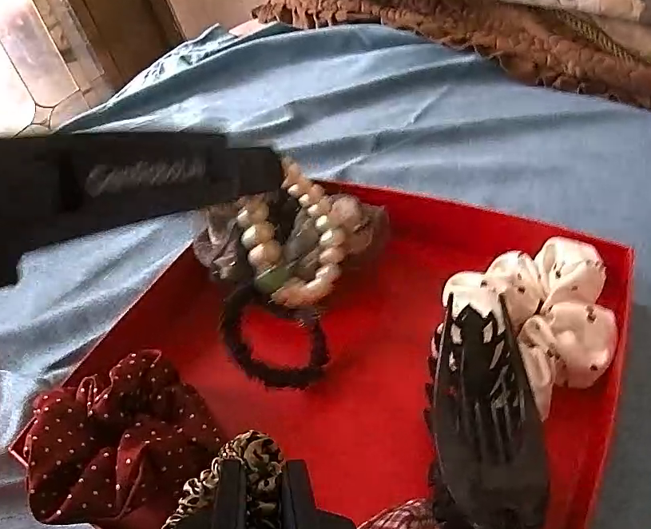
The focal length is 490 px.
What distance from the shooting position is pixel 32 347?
0.286m

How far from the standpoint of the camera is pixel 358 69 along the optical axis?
1.690 ft

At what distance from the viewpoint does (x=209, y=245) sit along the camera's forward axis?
26.4cm

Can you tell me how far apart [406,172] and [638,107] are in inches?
11.00

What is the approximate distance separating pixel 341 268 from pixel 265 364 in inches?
2.60

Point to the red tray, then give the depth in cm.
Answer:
(578, 436), 18.4 cm

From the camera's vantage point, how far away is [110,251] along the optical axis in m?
0.363

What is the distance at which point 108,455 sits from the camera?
17.1cm

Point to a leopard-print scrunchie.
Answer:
(255,461)

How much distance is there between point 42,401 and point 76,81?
0.985m

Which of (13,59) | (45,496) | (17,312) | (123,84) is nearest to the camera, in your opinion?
(45,496)

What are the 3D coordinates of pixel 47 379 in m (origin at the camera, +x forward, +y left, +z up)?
(0.255, 0.167, -0.066)

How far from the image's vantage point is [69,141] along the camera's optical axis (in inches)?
2.61

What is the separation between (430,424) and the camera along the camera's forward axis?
6.84 inches

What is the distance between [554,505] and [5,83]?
3.558 ft

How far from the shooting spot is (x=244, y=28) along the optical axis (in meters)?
0.762

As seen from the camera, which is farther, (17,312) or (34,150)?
(17,312)

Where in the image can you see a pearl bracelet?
(304, 240)

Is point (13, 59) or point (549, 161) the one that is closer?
point (549, 161)

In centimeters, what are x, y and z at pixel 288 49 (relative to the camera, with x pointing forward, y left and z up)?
(56.7, 3.7, 26.9)
